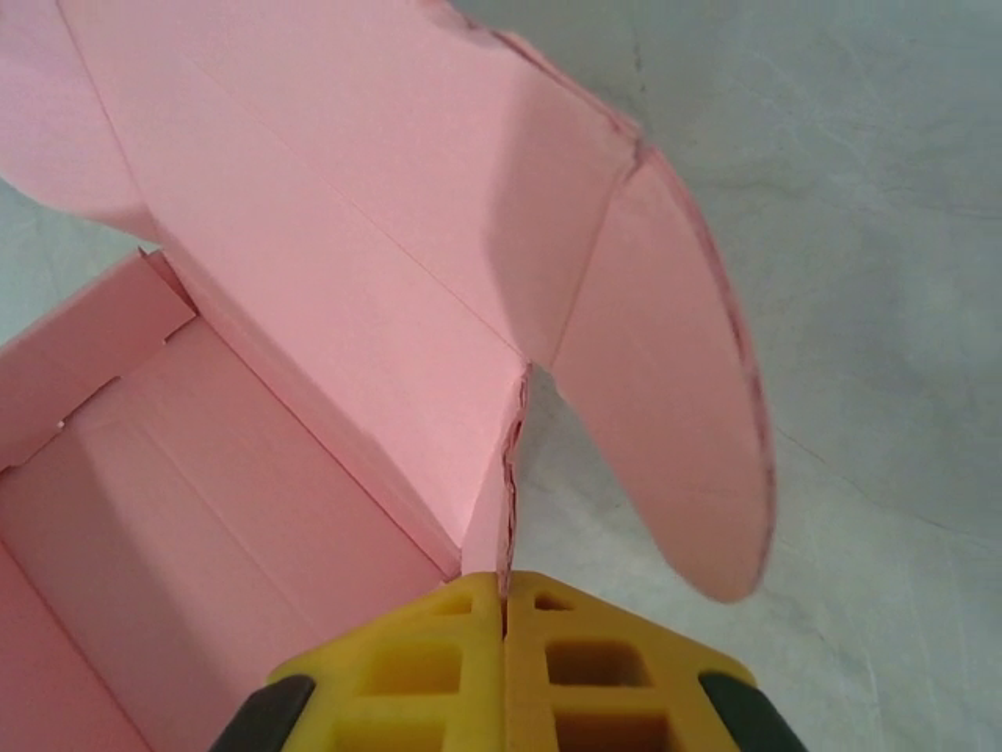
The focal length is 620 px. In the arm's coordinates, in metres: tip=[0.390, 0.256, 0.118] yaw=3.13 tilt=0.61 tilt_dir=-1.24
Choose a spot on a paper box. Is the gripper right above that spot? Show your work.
Paper box: pixel (353, 309)
Going straight down, the gripper lands at: (576, 525)
Offset right in the image ~ -0.035 m
Offset up in the image ~ 0.052 m
Image right, in the arm's axes = (cos(yaw), sin(yaw)) = (cos(3.13), sin(3.13)) = (-1.000, 0.012)
Image up, in the arm's axes = (-sin(yaw), cos(yaw)) = (-0.012, -1.000)
Move = offset right * image right + offset up * image up = -0.035 * (-1.000, 0.012) + 0.052 * (-0.012, -1.000) = (0.034, -0.052) m
New position = tip + move = (0.390, 0.256) + (0.034, -0.052) = (0.424, 0.204) m
Length of the move = sqrt(0.034**2 + (-0.052)**2) = 0.062 m
Lined up (within 0.02 m)? 0.062 >= 0.02, so no
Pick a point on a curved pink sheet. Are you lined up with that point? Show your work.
Curved pink sheet: pixel (64, 157)
Going straight down, the gripper lands at: (576, 525)
Offset right in the image ~ -0.133 m
Offset up in the image ~ 0.105 m
Image right, in the arm's axes = (cos(yaw), sin(yaw)) = (cos(3.13), sin(3.13)) = (-1.000, 0.012)
Image up, in the arm's axes = (-sin(yaw), cos(yaw)) = (-0.012, -1.000)
Move = offset right * image right + offset up * image up = -0.133 * (-1.000, 0.012) + 0.105 * (-0.012, -1.000) = (0.132, -0.107) m
New position = tip + move = (0.390, 0.256) + (0.132, -0.107) = (0.522, 0.149) m
Length of the move = sqrt(0.132**2 + (-0.107)**2) = 0.170 m
Lined up (within 0.02 m)? 0.170 >= 0.02, so no
